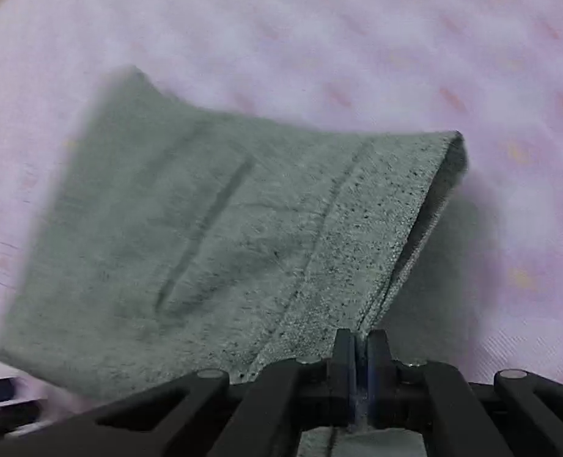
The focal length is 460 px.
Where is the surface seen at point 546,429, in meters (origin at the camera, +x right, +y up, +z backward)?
(0.042, -0.033, -0.059)

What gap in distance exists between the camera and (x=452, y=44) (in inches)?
11.13

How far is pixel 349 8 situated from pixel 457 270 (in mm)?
237

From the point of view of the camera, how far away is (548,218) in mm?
203

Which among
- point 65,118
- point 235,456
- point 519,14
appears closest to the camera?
point 235,456

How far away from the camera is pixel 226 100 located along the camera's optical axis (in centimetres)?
32.3

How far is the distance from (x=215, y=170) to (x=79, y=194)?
0.106 m

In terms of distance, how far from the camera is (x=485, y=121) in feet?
0.800

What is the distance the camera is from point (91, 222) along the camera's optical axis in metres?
0.266

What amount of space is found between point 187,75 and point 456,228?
25.1cm

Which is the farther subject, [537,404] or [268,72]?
[268,72]

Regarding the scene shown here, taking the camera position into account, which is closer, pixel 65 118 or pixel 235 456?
pixel 235 456

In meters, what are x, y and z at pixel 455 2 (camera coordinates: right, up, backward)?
(0.127, 0.178, -0.302)

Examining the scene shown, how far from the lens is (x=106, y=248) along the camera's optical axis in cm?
25.0

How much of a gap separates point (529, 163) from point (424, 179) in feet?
0.297

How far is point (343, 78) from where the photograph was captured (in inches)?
11.66

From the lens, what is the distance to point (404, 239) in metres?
0.167
